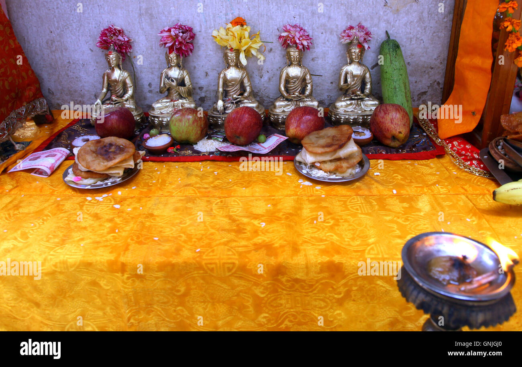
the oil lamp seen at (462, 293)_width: 12.6 cm
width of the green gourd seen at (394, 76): 5.7 cm
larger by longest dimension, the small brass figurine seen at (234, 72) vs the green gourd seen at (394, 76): The small brass figurine
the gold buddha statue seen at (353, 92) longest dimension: 18.7 cm
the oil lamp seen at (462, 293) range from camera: 47.1 cm
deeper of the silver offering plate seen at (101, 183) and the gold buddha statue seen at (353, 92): The gold buddha statue
